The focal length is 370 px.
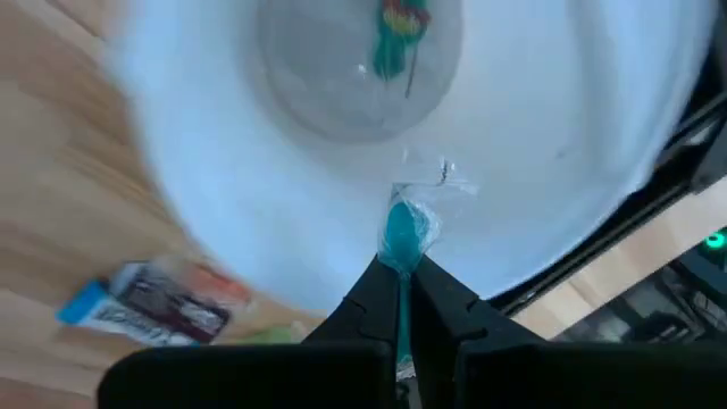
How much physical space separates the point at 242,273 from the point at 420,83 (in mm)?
175

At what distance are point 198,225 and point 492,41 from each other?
0.20m

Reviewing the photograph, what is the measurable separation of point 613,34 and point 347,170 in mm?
152

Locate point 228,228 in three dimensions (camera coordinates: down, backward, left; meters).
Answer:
(0.016, -0.238, 0.092)

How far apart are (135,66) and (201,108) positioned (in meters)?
0.03

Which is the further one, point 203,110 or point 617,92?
point 203,110

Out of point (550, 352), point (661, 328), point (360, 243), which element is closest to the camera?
point (550, 352)

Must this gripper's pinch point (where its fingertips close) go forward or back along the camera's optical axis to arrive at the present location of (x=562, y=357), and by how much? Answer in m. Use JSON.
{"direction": "back", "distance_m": 0.075}

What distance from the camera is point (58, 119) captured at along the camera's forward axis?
0.18 m

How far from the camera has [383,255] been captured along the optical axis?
3.94 inches

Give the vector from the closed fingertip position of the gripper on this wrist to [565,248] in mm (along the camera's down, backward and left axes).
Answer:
(-2, -28, -62)

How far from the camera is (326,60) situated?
193 mm

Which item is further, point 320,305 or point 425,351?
point 320,305

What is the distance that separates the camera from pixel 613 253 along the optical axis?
0.33 metres

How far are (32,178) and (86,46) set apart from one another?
8.3 cm

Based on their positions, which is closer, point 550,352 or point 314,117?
point 550,352

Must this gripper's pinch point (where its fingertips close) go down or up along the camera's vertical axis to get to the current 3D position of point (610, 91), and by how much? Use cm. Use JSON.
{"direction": "up", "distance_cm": 5.7}

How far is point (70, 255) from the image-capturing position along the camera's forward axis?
0.736 ft

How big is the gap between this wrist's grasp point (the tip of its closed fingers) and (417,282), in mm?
25

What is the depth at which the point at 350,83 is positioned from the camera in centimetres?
20.2

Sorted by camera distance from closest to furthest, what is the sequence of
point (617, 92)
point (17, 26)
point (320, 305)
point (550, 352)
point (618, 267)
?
1. point (550, 352)
2. point (617, 92)
3. point (17, 26)
4. point (320, 305)
5. point (618, 267)

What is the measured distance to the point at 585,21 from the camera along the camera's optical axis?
0.12 meters

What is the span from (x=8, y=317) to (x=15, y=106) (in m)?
0.15

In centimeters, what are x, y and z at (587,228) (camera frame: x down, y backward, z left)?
(0.9, -13.4, -7.9)

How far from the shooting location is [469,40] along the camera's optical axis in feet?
0.65

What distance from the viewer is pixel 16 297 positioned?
0.765ft

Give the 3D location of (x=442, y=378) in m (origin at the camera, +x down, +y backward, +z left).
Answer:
(0.032, -0.067, -0.013)
